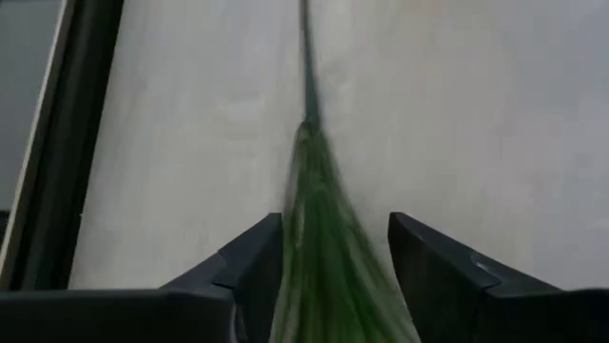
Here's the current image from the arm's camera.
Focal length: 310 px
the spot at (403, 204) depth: 0.15 m.
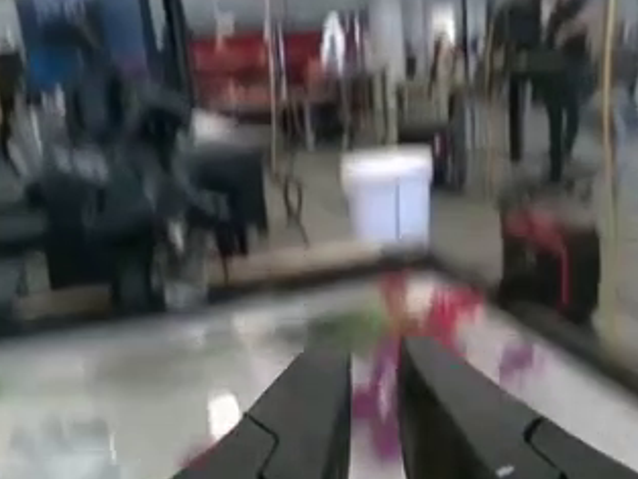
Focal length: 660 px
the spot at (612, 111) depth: 4.41 m.
